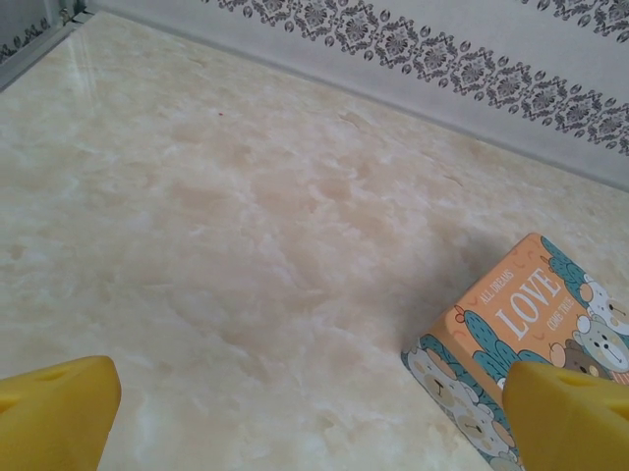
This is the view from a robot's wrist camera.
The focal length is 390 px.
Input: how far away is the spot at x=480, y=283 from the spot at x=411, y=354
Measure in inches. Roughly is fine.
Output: approximately 3 in
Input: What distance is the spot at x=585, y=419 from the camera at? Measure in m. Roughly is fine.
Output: approximately 0.07 m
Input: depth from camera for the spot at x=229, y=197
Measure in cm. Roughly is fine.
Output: approximately 38 cm
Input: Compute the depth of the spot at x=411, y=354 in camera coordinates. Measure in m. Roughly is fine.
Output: approximately 0.31 m
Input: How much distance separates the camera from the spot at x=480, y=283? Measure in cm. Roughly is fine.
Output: approximately 31 cm
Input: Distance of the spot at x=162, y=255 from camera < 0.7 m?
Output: yep
